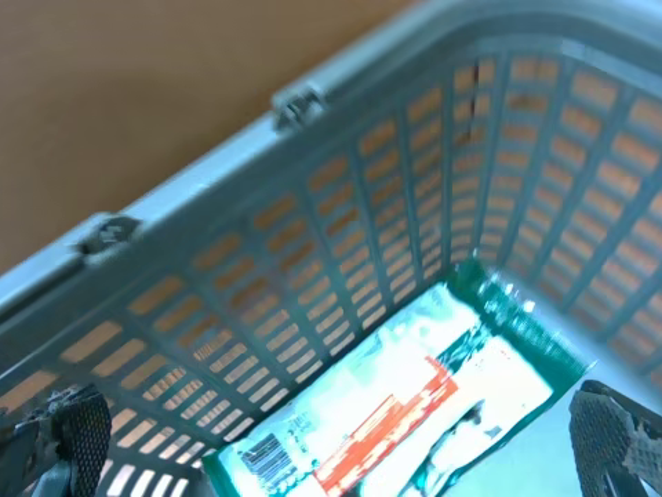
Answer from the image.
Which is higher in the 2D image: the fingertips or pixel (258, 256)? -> pixel (258, 256)
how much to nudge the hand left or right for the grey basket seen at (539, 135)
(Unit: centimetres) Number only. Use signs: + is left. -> -12.5
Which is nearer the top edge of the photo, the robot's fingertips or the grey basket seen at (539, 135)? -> the grey basket seen at (539, 135)
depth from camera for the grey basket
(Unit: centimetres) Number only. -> 28.3
